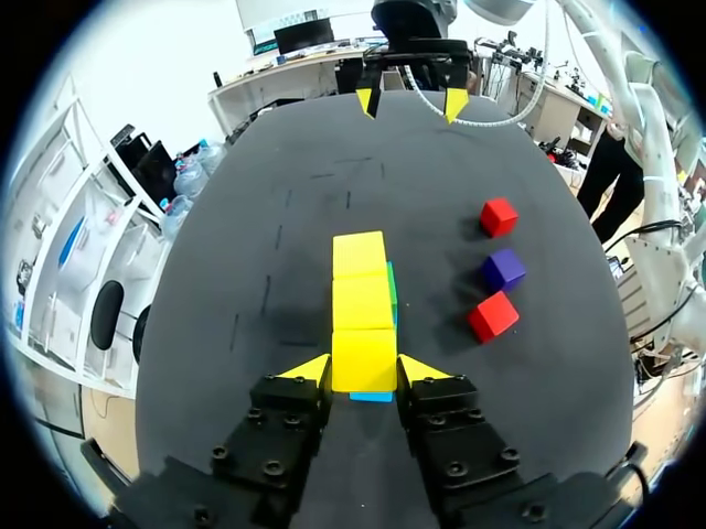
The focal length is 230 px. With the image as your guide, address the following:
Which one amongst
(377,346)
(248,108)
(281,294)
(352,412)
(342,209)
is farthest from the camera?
(248,108)

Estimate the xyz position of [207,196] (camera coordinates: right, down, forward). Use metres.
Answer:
(-0.284, -0.134, 0.341)

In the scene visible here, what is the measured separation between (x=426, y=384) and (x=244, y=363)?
0.619ft

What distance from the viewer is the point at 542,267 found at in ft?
0.692

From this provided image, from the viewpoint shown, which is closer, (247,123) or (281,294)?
(281,294)

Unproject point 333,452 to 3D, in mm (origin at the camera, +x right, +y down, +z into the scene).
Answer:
(-25, 153, 149)

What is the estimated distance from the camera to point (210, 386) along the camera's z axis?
0.181m

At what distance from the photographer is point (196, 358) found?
7.72 inches

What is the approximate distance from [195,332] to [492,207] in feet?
1.196

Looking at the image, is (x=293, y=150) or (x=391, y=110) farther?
(x=391, y=110)

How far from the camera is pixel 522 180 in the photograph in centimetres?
28.3

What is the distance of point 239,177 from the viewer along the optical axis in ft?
1.152

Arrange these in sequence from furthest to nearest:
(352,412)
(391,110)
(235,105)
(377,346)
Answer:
(235,105) > (391,110) > (352,412) > (377,346)

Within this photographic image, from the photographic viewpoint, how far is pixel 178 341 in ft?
0.680

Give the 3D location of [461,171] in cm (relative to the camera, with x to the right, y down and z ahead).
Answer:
(14.4, -14.4, 29.7)

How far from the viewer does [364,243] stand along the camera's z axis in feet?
0.431

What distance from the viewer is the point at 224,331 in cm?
21.2

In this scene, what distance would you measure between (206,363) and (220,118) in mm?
2895

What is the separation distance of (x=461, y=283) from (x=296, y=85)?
126.57 inches

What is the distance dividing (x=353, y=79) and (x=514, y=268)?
231.6 cm

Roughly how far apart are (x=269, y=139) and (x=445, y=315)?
1.560ft

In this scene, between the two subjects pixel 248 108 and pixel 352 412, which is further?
pixel 248 108

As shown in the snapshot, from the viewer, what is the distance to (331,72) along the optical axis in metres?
2.046
